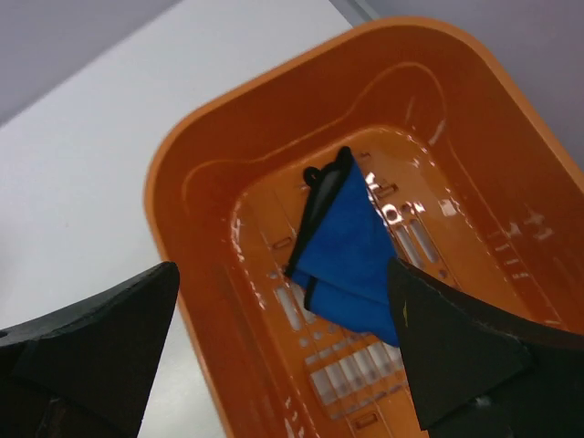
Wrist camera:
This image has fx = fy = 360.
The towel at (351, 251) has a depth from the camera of 35.5 cm.
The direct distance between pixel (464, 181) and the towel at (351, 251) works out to 13.3 cm.
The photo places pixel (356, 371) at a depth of 35.8 cm.
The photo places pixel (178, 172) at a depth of 29.6 cm.
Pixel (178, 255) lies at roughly 27.3 cm from the camera.
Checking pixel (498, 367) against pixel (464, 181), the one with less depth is pixel (498, 367).
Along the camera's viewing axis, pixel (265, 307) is 37.9 cm out.
